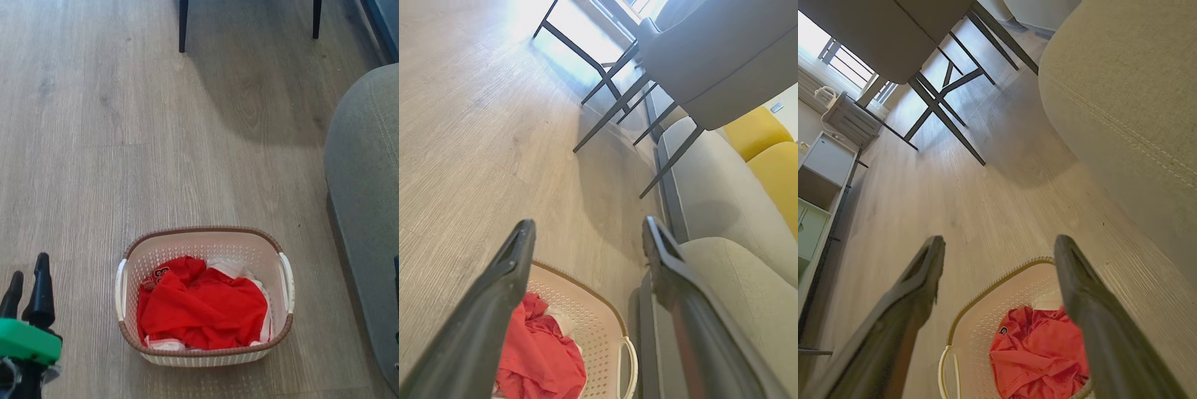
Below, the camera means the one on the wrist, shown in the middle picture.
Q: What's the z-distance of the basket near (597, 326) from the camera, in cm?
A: 56.7 centimetres
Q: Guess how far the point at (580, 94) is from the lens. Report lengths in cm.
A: 151.3 centimetres
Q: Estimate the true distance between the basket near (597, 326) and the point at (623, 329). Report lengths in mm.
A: 59 millimetres
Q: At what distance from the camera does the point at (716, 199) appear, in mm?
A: 1127 millimetres
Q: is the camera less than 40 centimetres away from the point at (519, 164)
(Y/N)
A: N
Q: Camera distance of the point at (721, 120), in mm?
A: 1023 millimetres
